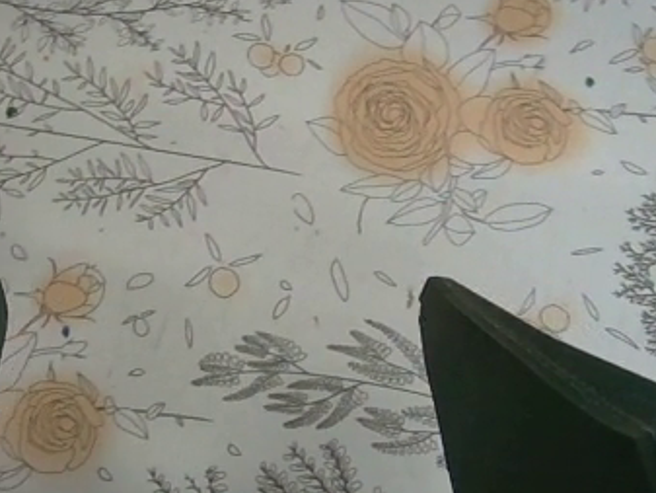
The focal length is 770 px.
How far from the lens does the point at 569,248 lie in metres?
0.244

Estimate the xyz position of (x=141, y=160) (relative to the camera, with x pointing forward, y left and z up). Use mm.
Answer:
(239, 60, 27)

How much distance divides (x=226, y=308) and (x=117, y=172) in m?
0.056

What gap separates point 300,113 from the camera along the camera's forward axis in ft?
0.810

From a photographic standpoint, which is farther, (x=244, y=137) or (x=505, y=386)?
(x=244, y=137)

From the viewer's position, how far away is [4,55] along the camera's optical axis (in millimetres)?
244

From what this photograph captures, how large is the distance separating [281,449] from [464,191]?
96 millimetres

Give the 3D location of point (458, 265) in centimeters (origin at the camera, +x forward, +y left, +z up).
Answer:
(24.0, -3.8, -0.6)

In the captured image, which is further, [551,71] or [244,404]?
[551,71]

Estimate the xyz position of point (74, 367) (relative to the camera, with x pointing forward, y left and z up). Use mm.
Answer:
(222, 75, -36)

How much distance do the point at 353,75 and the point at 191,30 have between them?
5.6 centimetres

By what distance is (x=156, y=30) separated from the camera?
250 millimetres

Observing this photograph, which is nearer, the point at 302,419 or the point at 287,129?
the point at 302,419

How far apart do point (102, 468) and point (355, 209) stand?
10.8 cm

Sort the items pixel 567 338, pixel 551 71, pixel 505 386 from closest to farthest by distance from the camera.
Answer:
1. pixel 505 386
2. pixel 567 338
3. pixel 551 71

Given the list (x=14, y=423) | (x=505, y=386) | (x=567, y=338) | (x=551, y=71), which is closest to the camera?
(x=505, y=386)

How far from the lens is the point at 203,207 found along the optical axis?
0.237 m

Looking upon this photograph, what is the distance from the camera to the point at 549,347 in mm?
112

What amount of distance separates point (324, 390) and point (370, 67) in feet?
0.344

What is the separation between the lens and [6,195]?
0.761ft

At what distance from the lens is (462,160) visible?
0.813ft

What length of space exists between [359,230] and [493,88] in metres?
0.066

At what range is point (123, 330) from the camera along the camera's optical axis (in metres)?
0.226
